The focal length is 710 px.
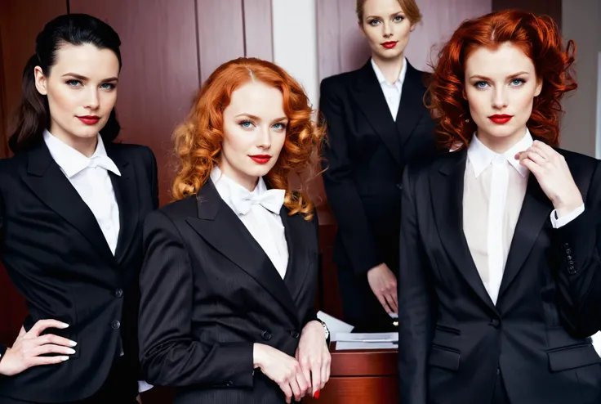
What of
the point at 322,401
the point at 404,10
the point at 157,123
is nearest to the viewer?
the point at 322,401

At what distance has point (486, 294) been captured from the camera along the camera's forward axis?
1.84 metres

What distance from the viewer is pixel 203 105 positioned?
1952 millimetres

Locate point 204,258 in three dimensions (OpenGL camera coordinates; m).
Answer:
(-0.25, -0.14, -1.82)

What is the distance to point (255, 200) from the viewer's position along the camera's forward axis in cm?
197

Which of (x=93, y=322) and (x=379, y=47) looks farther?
(x=379, y=47)

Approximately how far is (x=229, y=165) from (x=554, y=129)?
0.94 metres

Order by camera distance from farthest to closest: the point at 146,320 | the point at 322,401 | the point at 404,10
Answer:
the point at 404,10 > the point at 322,401 > the point at 146,320

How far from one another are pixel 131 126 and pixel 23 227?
192 cm

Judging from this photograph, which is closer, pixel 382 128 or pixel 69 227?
pixel 69 227

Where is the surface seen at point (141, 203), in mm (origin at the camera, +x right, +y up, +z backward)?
(-505, -4, -2244)

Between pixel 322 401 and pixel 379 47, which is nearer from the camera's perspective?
pixel 322 401

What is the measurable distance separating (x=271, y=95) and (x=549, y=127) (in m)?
0.80

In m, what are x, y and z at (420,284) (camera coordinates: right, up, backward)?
(0.33, -0.23, -1.97)

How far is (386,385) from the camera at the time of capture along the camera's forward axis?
2.20 meters

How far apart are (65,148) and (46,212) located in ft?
0.71

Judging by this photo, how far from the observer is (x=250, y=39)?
381 centimetres

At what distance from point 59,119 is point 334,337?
3.75ft

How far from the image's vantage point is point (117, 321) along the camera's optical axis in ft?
6.86

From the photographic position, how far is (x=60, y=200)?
205 cm

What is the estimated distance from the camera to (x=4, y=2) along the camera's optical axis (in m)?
3.81

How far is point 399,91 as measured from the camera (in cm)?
299

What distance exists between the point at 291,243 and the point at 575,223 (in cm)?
75
